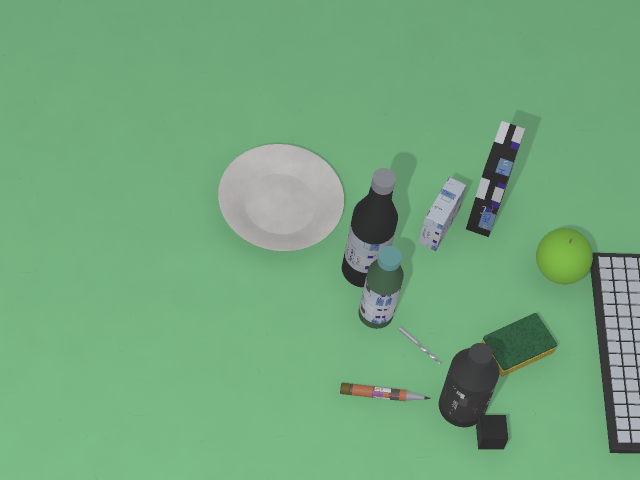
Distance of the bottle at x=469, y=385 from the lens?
2.55 meters
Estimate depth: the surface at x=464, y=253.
2.78 meters
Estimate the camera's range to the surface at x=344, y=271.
2.73 meters
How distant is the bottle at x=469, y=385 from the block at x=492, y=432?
0.09 meters
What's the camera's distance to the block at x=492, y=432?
2.60 meters
